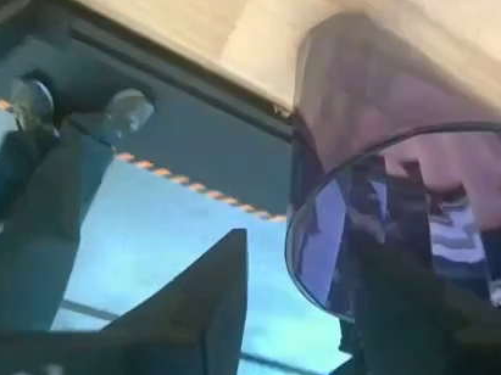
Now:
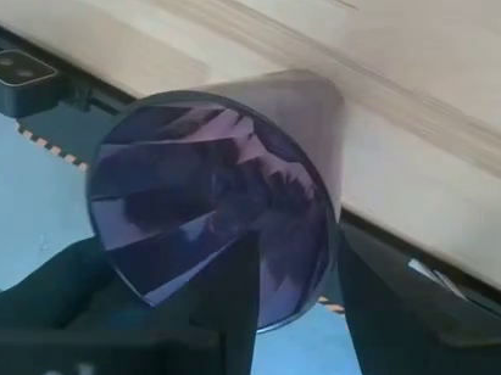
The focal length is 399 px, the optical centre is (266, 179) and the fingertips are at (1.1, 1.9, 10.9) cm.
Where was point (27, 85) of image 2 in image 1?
[1, 21]
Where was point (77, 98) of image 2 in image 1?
[52, 31]
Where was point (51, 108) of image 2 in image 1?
[17, 46]
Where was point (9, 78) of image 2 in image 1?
out of view
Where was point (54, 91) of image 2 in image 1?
[21, 23]
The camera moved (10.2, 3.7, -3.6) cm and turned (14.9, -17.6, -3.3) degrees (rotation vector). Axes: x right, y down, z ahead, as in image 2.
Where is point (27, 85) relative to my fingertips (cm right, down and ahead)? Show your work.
Match in image 1: (1, 21)
Lens distortion: small
With the camera's turn undone = (1, 21) rotated by (-14.9, 17.6, 3.3) degrees = (167, 136)
Disparity in x = 167 − 27 = 140 px
Pixels from centre = 167 − 266 = -99 px
Depth = (focal length × move right − pixels from centre × move ahead) / disparity = (399 × 10.2 − (-99) × (-3.6)) / 140 = (4069.8 − 356.4) / 140 = 3713.4 / 140 = 26.5 cm
Right of the camera ≈ -16.1 cm
Down from the camera ≈ -6.3 cm
Offset = (right, down, depth) − fingertips = (-16.1, -6.3, 26.5) − (1.1, 1.9, 10.9) = (-17.2, -8.2, 15.6) cm
Between the fingers? no
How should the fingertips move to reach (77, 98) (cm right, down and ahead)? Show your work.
Match in image 1: (52, 31)
Lens distortion: small
With the camera's turn undone = (52, 31) rotated by (-14.9, 17.6, 3.3) degrees = (204, 143)
Disparity in x = 204 − 77 = 127 px
Pixels from centre = 204 − 266 = -62 px
Depth = (focal length × move right − pixels from centre × move ahead) / disparity = (399 × 10.2 − (-62) × (-3.6)) / 127 = (4069.8 − 223.2) / 127 = 3846.6 / 127 = 30.3 cm
Right of the camera ≈ -14.5 cm
Down from the camera ≈ -6.3 cm
Offset = (right, down, depth) − fingertips = (-14.5, -6.3, 30.3) − (1.1, 1.9, 10.9) = (-15.6, -8.2, 19.4) cm
Between the fingers? no
